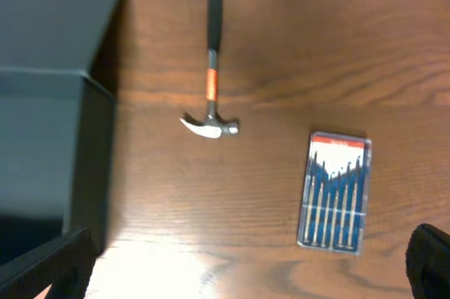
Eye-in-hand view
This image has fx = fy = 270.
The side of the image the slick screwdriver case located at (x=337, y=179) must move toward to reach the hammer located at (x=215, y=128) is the left.
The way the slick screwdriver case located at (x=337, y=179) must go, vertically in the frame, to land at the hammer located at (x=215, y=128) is up.
